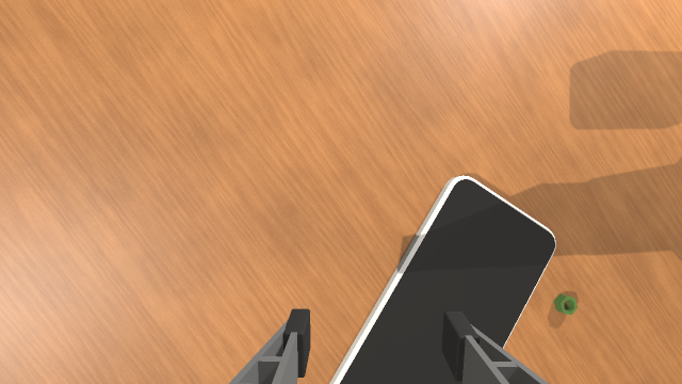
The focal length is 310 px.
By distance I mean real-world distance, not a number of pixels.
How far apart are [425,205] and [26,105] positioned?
0.665 feet

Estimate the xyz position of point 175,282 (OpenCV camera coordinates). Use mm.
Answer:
(-82, 44, 150)

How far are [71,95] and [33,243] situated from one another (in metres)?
0.07

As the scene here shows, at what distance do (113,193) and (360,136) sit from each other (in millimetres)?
126

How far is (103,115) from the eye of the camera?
0.15 m

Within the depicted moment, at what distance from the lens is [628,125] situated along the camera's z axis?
0.612ft

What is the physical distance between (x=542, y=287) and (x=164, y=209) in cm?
21.0

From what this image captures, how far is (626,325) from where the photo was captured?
182 mm

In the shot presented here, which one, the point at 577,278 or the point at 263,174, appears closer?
the point at 263,174

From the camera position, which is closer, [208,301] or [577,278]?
[208,301]

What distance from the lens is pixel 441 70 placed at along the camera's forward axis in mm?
172

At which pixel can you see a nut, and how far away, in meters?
(569, 306), 0.175 meters

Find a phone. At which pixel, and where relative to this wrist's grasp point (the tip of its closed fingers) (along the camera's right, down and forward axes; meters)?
(451, 272), offset (0.046, -0.005, 0.055)

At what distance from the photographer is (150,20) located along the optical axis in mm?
153

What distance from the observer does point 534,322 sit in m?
0.17

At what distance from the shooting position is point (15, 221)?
0.467 ft

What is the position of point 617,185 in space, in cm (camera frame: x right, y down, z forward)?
(16.7, -0.4, 18.4)

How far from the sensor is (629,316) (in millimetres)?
183

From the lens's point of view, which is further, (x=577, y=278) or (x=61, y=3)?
(x=577, y=278)
